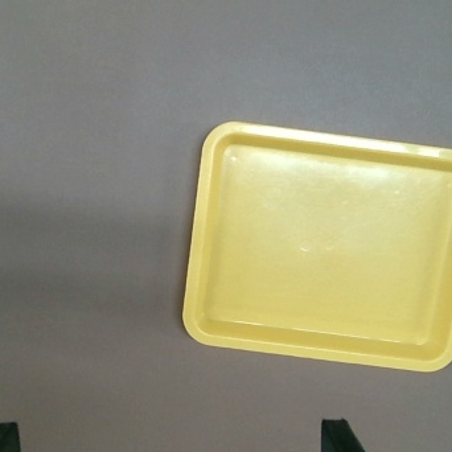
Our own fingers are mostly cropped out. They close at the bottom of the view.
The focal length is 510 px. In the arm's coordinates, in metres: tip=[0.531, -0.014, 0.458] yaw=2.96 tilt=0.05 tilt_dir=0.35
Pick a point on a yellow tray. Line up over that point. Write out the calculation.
Yellow tray: pixel (200, 242)
Going straight down, the gripper lands at: (209, 241)
Offset right in the image ≈ -0.011 m
Offset up in the image ≈ -0.001 m
Image right, in the arm's axes = (cos(yaw), sin(yaw)) = (cos(2.96), sin(2.96)) = (-0.984, 0.181)
Image up, in the arm's axes = (-sin(yaw), cos(yaw)) = (-0.181, -0.984)
Move = offset right × image right + offset up × image up = -0.011 × (-0.984, 0.181) + (-0.001) × (-0.181, -0.984) = (0.011, -0.001) m
New position = tip + move = (0.531, -0.014) + (0.011, -0.001) = (0.542, -0.015) m
Distance to move = √(0.011² + (-0.001)²) = 0.011 m
Lined up before the move (within 0.02 m)? 0.011 < 0.02, so yes
